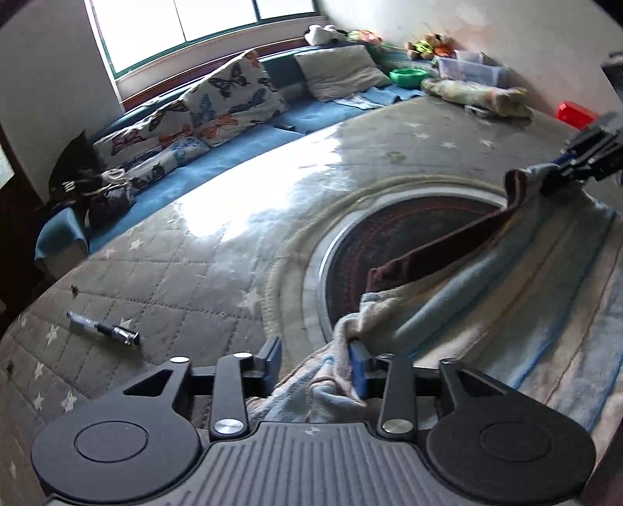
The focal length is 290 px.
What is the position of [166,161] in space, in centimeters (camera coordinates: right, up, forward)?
(-82.0, 58.7, 133.9)

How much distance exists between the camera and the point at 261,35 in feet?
6.701

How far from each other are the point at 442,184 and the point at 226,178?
297 millimetres

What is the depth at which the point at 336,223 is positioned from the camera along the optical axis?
275mm

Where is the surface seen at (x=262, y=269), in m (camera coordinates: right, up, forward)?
(-0.046, -0.002, 0.249)

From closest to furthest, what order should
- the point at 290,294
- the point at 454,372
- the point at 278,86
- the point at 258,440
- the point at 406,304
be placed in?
the point at 258,440
the point at 454,372
the point at 406,304
the point at 290,294
the point at 278,86

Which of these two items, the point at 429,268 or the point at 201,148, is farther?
the point at 201,148

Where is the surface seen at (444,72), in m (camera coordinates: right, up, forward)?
(0.884, 1.332, 1.450)

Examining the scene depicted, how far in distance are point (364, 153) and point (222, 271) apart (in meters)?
0.252

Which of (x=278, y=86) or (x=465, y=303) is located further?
(x=278, y=86)

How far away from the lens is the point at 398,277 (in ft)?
0.530

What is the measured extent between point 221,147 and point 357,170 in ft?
4.404

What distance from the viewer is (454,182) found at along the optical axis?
0.292 m

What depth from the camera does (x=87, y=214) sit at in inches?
40.76

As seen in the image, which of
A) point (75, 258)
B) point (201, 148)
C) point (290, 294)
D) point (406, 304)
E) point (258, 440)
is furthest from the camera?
point (201, 148)

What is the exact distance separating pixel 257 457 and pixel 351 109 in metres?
1.755

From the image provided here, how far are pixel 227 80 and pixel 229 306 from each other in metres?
1.801

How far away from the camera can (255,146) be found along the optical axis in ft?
4.372

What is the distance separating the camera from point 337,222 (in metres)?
0.276

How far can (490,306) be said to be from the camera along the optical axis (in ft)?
0.544

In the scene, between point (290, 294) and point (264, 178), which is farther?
point (264, 178)

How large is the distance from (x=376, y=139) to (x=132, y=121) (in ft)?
5.798

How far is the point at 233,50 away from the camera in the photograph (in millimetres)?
2008
